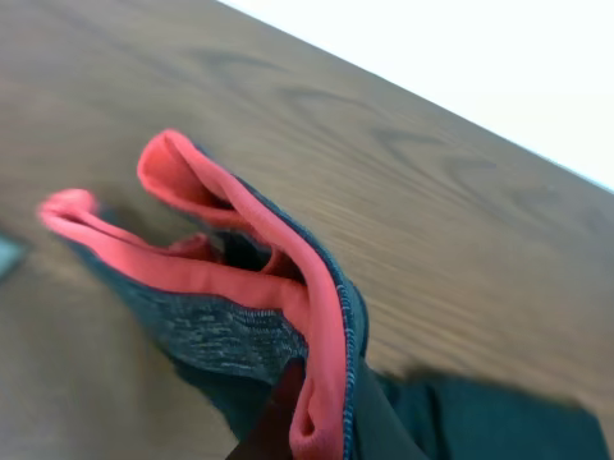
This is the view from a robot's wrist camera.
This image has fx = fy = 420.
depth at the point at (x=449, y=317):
384 mm
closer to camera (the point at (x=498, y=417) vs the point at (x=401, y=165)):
the point at (x=498, y=417)
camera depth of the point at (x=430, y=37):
466 mm
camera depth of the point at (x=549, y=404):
383 mm
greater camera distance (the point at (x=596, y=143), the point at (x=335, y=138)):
the point at (x=596, y=143)
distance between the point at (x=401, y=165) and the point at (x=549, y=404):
277 mm
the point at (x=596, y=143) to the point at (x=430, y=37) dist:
290 mm
